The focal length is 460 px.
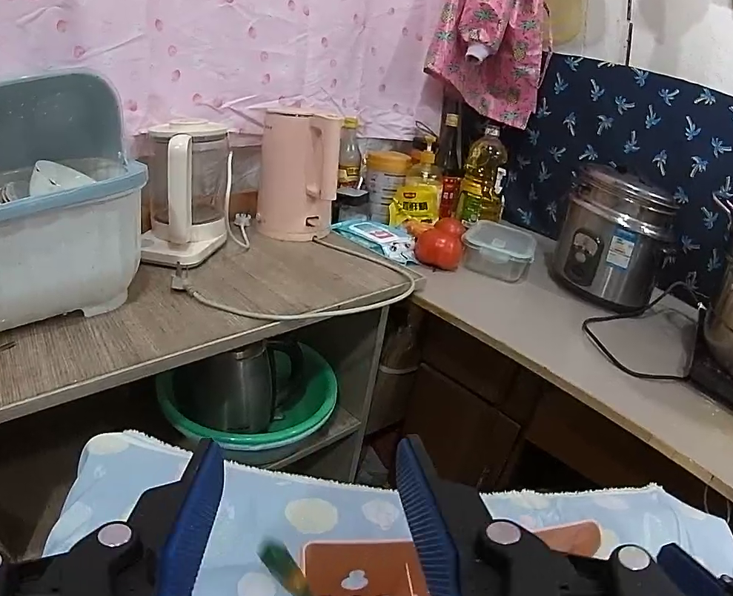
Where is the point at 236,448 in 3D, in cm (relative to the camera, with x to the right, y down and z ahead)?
(-20.1, 23.6, 67.0)

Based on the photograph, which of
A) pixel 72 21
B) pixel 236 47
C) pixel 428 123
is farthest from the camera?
pixel 428 123

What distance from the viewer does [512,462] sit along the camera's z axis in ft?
2.754

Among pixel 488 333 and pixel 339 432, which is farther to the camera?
pixel 339 432

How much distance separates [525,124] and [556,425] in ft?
2.709

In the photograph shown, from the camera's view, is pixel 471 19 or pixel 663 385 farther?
pixel 471 19

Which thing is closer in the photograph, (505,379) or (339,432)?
(505,379)

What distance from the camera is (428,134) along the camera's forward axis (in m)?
1.133

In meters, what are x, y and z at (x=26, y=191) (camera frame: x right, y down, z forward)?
(-0.477, -0.163, 0.507)

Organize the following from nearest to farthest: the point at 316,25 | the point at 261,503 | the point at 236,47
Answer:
the point at 261,503, the point at 236,47, the point at 316,25

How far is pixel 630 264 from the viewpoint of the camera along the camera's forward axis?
0.786m

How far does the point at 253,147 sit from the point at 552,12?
92.9 centimetres

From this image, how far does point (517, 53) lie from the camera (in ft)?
3.276

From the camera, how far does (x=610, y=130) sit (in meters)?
0.970

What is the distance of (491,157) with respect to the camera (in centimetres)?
100.2

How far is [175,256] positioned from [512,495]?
1.896 ft

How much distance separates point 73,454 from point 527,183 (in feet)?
4.282

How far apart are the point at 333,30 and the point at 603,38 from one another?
2.432ft

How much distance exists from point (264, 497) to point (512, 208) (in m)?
1.157

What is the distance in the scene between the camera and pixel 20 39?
1.532 feet

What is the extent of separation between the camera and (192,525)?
0.081 metres

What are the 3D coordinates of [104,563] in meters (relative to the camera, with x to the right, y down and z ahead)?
(-0.044, 0.045, 0.059)

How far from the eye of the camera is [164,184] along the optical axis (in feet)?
2.086
